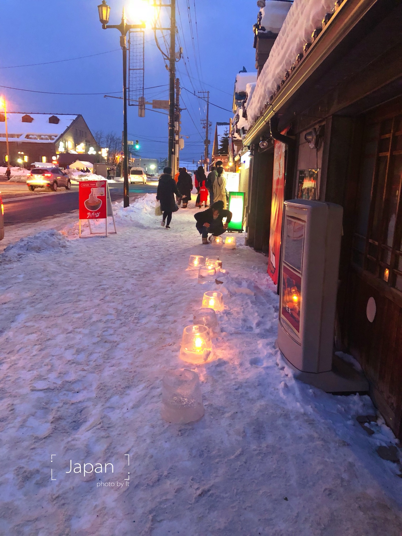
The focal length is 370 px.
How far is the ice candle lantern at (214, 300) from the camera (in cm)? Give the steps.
Edges: (201, 304), (223, 304)
Actual size: about 30.6 cm
Size in pixels = 223 - 201 = 22 px
Depth = focal length * actual size / size in pixels = 370 * 30.6 / 22 = 514.6 cm
